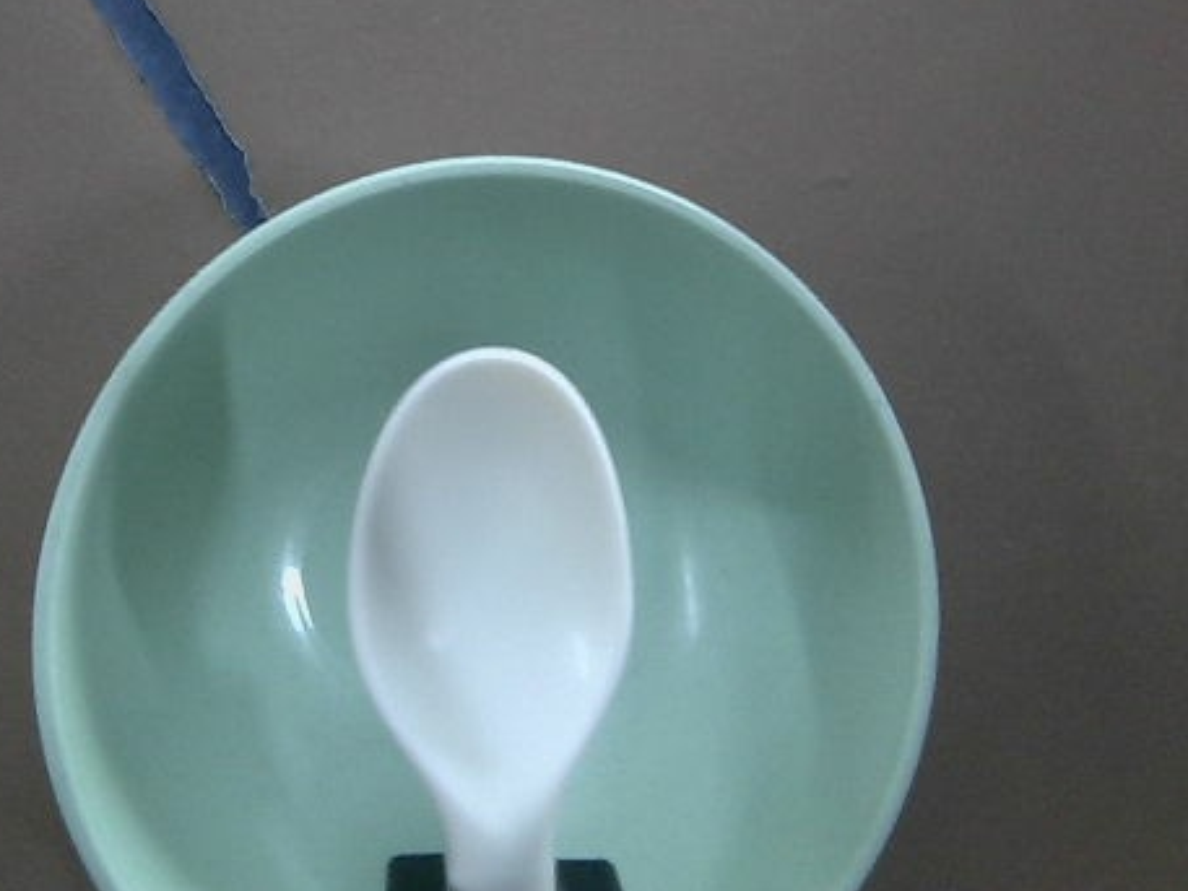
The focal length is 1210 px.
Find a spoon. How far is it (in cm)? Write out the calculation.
Pixel: (490, 562)
Edges: (352, 624), (630, 624)
Apparent size = 630 - 352 = 278 px
Real size: about 3.5 cm
Depth = focal length * real size / apparent size = 1210 * 3.5 / 278 = 15.2 cm
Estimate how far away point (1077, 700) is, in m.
0.248
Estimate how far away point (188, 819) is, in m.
0.196
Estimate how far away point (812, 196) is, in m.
0.252
